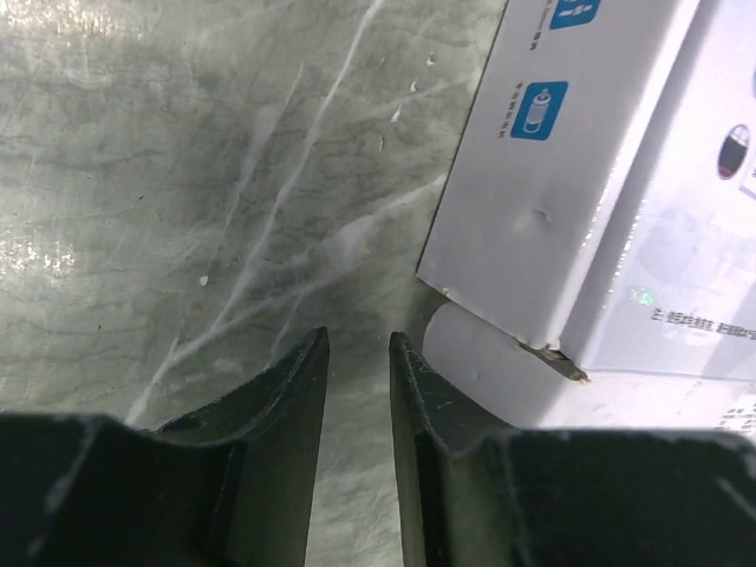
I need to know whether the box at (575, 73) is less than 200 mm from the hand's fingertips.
yes
